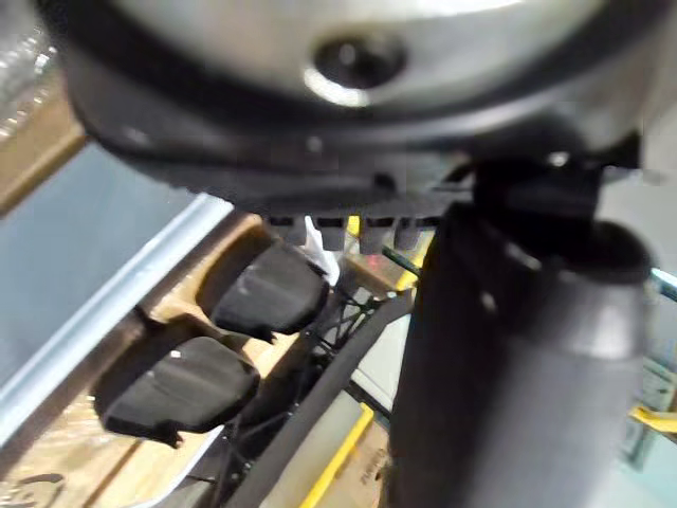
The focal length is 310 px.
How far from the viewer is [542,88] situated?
4.1cm

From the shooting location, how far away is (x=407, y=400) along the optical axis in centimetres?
7.3

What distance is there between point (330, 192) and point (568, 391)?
0.169 ft

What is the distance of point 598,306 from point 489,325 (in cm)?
1.4

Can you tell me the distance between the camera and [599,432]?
0.161 ft

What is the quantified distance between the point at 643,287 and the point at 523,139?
26 mm

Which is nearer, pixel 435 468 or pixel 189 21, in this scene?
pixel 189 21

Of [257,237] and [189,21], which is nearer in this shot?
[189,21]

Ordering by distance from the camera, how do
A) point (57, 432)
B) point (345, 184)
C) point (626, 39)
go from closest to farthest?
1. point (626, 39)
2. point (345, 184)
3. point (57, 432)

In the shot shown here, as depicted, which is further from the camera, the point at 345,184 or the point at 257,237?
the point at 257,237

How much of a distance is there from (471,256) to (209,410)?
1.814 ft

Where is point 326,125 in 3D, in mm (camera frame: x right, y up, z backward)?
(-4, 21, -46)

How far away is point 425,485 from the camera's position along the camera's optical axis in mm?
67

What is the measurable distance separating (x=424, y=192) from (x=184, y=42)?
4.3cm

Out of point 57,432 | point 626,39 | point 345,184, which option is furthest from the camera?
point 57,432

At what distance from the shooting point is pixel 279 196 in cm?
6.6

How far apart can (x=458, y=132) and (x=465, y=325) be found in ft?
0.102

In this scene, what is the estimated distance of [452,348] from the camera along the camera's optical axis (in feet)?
0.191

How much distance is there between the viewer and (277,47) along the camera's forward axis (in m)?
0.040

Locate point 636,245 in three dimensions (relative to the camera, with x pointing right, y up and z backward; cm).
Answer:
(4.4, 0.4, -4.9)

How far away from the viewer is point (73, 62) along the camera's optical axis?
0.135ft

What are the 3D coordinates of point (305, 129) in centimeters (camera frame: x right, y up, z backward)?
(-0.7, 2.1, -4.7)

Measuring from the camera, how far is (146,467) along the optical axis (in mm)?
496
